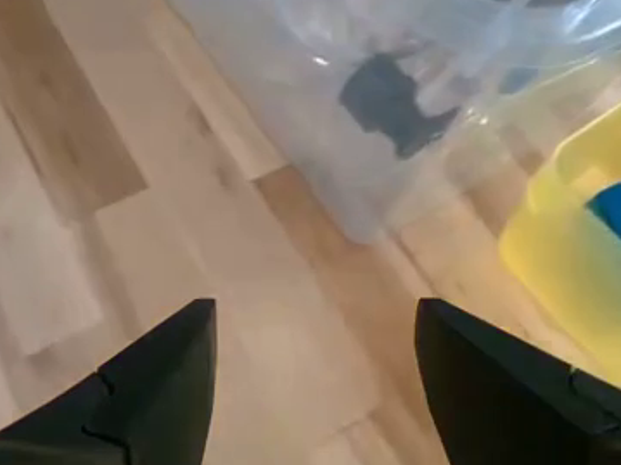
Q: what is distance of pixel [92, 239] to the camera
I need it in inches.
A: 9.7 in
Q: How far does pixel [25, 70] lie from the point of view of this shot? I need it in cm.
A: 27.9 cm
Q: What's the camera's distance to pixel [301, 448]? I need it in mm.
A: 225 mm
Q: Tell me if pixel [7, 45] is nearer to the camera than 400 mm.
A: yes
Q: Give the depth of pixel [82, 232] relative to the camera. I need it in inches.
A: 9.7 in
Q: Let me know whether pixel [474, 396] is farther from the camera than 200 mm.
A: no
